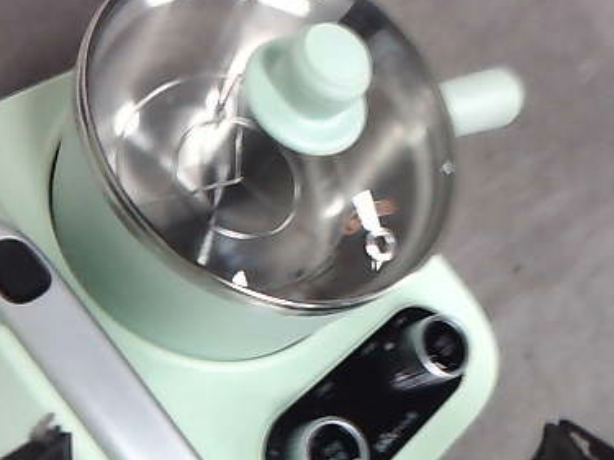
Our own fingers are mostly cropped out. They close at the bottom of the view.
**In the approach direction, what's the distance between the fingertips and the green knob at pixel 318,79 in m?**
0.153

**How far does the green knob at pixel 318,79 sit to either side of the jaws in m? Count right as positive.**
+0.002

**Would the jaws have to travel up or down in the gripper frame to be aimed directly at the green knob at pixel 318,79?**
up

